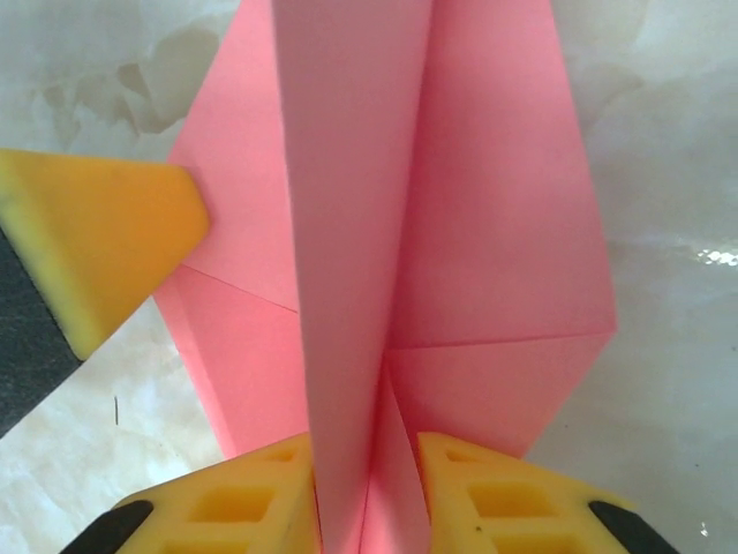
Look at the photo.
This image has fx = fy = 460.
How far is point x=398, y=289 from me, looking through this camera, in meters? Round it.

0.10 meters.

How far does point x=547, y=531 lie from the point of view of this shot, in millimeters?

57 millimeters.

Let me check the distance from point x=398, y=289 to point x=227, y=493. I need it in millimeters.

50 millimeters.

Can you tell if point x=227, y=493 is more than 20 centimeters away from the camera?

Nope.

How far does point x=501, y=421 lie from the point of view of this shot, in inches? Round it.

4 inches.

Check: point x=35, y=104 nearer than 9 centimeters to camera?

Nope.

